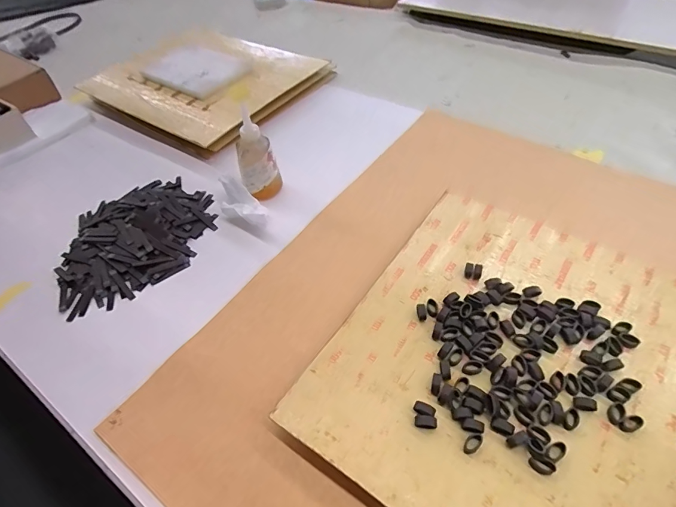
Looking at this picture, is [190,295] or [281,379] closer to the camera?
[281,379]

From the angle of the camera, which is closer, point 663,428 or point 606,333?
point 663,428

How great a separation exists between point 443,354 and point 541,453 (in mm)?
131

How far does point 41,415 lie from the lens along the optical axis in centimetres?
148.6

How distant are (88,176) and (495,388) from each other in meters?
0.89

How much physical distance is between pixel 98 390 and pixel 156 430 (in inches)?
9.34

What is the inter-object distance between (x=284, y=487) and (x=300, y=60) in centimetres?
87.7

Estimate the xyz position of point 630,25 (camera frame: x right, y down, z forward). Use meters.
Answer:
(0.824, -0.642, 1.144)

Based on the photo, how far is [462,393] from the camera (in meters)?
0.44

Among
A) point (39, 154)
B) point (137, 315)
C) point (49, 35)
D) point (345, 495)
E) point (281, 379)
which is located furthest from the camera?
point (49, 35)

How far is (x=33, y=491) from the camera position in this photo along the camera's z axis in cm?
151.6

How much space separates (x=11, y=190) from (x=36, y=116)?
6.53 inches

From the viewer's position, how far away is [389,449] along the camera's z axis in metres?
0.41

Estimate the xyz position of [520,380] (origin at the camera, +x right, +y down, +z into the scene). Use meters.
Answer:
(0.197, 0.137, 0.439)

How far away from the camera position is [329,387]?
452 mm

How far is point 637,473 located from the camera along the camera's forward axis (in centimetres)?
38.7

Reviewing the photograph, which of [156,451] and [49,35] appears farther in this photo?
[49,35]

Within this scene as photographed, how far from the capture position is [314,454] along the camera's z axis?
401 mm

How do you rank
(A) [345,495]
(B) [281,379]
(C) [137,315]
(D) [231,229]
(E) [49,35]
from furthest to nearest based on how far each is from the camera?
(E) [49,35]
(D) [231,229]
(C) [137,315]
(B) [281,379]
(A) [345,495]

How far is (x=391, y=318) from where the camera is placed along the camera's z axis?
1.670ft

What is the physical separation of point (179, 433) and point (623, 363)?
0.50 meters

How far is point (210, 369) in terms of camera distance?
18.91 inches

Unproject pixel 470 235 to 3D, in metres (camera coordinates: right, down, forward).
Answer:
(0.192, -0.026, 0.591)
